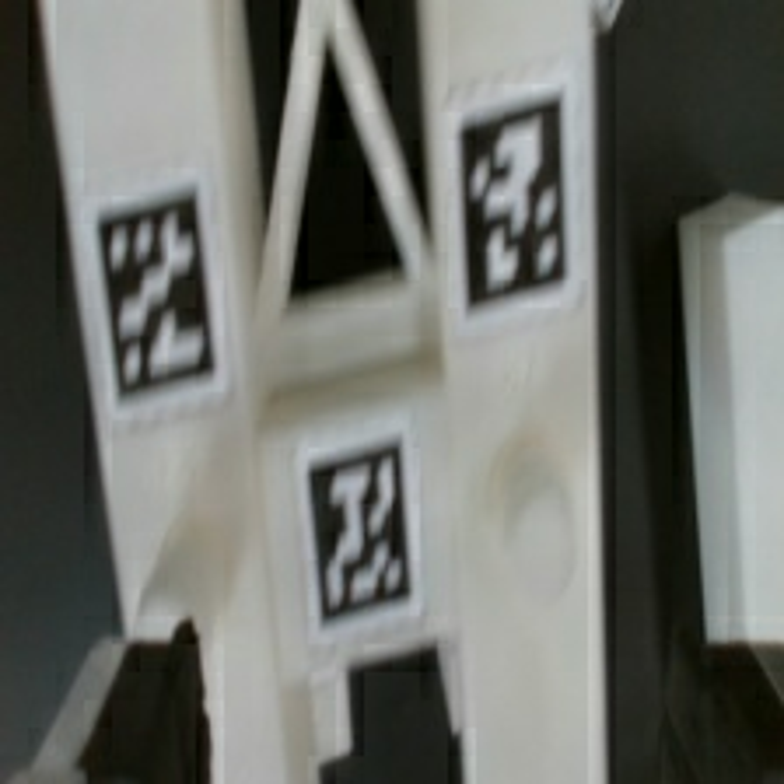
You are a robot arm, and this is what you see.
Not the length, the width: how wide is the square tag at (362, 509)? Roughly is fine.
Somewhere near 2 cm.
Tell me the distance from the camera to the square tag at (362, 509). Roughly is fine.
I'd say 11 cm.
